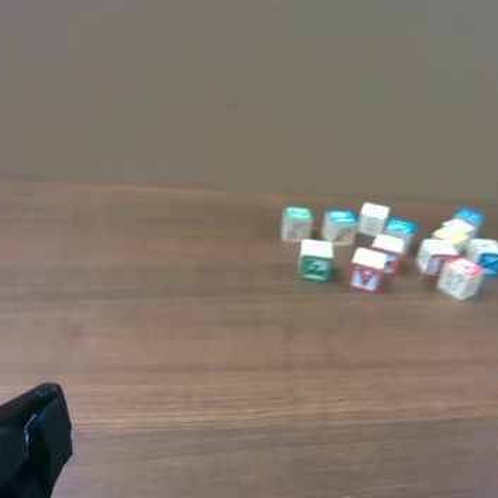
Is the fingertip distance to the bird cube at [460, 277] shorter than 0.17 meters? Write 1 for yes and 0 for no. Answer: 0
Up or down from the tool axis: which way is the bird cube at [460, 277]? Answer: down
